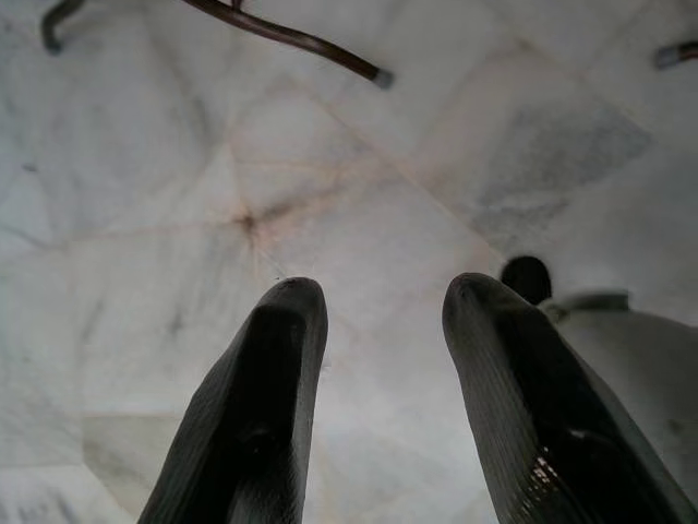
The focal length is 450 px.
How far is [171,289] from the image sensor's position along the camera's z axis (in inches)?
30.99

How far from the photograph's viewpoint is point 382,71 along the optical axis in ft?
2.24

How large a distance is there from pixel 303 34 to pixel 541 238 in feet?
1.44

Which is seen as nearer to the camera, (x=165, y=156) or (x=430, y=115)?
(x=430, y=115)

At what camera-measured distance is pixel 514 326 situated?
70 millimetres

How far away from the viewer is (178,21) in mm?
816

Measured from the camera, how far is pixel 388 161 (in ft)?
2.23

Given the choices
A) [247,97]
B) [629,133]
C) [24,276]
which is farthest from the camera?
[24,276]

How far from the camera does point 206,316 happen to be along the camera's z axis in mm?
764

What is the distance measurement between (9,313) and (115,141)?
412 millimetres

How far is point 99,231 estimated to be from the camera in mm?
837

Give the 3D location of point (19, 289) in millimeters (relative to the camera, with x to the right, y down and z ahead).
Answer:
(-669, 56, 876)

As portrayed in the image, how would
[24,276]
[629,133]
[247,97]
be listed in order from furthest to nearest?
[24,276], [247,97], [629,133]

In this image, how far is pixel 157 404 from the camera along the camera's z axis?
2.624 feet

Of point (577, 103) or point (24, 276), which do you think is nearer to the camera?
point (577, 103)

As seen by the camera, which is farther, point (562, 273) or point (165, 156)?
point (165, 156)

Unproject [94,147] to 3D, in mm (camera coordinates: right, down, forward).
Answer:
(-500, -220, 845)

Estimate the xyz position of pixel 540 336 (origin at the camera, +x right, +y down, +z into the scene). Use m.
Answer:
(0.029, 0.012, 0.068)

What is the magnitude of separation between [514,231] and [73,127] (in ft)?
2.75

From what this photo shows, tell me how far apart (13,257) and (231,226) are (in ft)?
1.62

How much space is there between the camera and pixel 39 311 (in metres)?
0.86

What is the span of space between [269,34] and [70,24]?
1.738 ft

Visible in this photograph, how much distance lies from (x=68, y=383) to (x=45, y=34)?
2.155 feet
